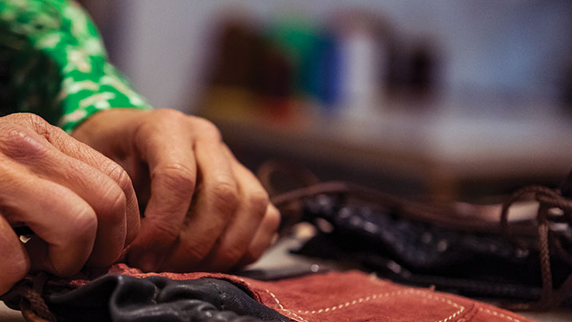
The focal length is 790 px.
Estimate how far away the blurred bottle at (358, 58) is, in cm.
283.8
